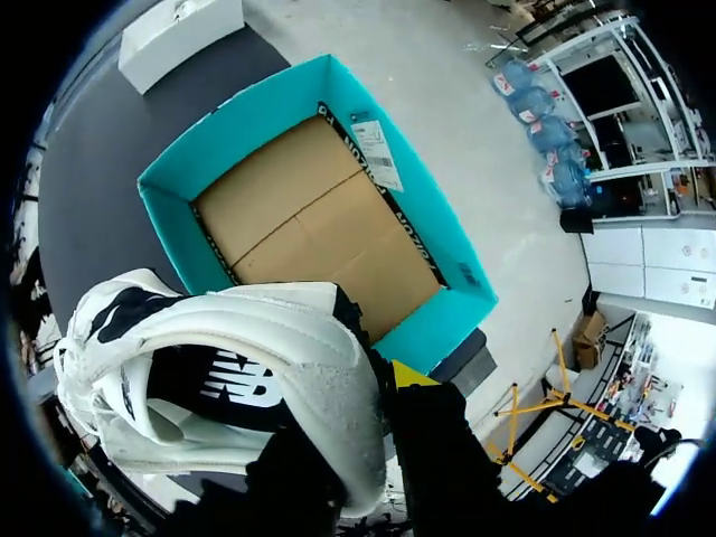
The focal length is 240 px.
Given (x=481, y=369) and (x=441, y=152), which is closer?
(x=481, y=369)

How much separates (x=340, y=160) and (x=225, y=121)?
0.666 ft

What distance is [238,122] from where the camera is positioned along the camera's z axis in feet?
0.713

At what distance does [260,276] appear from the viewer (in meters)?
0.342

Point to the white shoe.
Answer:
[225, 370]

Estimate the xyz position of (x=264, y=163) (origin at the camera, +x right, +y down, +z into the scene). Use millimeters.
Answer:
(-180, -183, 324)

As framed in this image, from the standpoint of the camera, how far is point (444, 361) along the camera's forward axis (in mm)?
453

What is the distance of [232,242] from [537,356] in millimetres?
2304

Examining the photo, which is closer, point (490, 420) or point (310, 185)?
point (310, 185)

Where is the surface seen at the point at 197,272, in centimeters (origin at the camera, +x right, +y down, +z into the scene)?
(-20.3, -0.3, 21.3)

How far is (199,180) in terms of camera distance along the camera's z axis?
10.36 inches

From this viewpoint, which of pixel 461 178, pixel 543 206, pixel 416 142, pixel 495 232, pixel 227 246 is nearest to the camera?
pixel 227 246

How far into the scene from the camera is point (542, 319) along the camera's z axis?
5.355 feet

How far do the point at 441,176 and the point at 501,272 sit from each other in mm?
761

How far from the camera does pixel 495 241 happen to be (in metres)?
1.409

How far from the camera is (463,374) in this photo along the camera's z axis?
0.474m

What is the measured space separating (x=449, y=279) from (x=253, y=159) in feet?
1.252

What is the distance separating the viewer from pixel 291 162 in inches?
13.22
